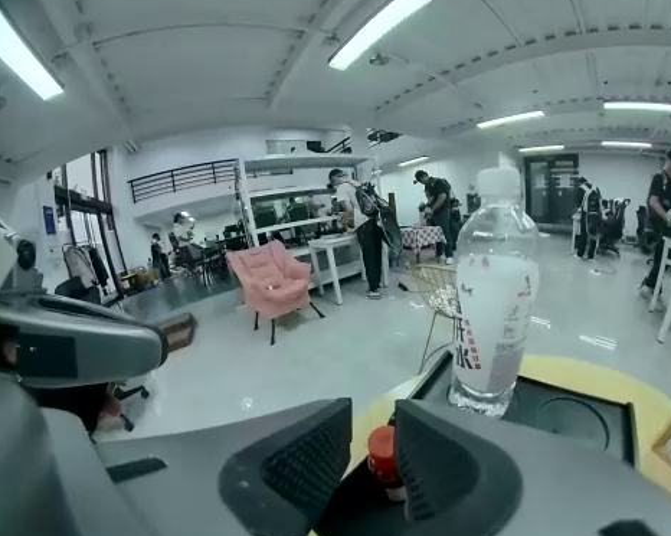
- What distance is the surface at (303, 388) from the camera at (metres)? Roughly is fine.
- 1.38 m
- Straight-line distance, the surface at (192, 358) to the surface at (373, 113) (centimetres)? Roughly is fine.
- 484 cm
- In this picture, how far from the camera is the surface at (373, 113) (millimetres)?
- 3779 mm
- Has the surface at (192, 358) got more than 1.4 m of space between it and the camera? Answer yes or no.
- Yes
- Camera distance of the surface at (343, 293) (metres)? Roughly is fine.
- 2.98 m
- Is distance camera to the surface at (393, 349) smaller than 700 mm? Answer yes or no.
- No
